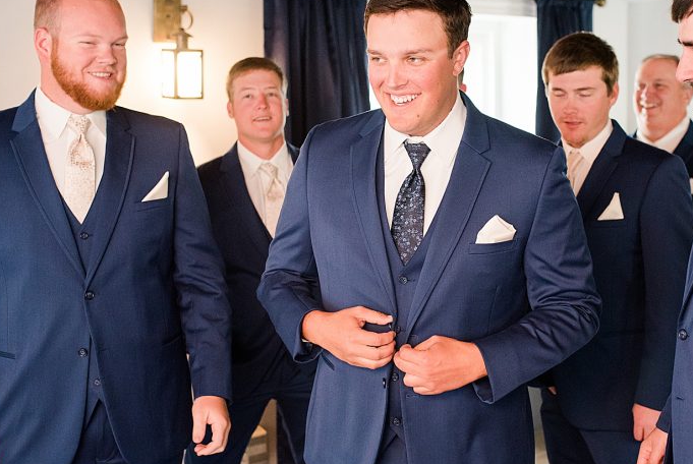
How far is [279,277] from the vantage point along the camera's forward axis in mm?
2145

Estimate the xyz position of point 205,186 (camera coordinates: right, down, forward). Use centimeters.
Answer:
(-53, -17, 339)

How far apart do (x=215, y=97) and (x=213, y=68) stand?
139 mm

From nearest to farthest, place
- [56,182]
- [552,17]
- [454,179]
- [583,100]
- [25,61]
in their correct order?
[454,179], [56,182], [583,100], [25,61], [552,17]

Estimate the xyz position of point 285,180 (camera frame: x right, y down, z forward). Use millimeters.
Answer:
(-236, -200, 3491)

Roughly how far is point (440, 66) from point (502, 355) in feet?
2.08

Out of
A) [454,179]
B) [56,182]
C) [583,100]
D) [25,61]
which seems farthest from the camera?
[25,61]

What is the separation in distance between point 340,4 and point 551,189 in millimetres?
2940

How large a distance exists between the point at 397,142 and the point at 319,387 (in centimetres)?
60

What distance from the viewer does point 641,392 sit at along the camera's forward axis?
2.55m

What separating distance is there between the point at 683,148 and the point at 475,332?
2175 millimetres

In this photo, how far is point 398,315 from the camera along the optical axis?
6.33 ft

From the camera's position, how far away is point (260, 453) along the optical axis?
171 inches

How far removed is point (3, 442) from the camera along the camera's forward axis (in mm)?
2292

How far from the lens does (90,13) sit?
2.24m

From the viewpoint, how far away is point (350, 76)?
15.5ft

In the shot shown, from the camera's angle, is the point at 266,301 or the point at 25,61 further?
the point at 25,61

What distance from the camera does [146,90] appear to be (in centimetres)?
420

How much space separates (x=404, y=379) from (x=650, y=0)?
491 cm

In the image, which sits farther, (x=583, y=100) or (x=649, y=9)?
(x=649, y=9)

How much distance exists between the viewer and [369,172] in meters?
2.00

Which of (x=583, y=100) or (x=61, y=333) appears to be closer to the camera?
(x=61, y=333)

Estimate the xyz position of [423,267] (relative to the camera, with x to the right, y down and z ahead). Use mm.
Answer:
(166, 75, 1902)
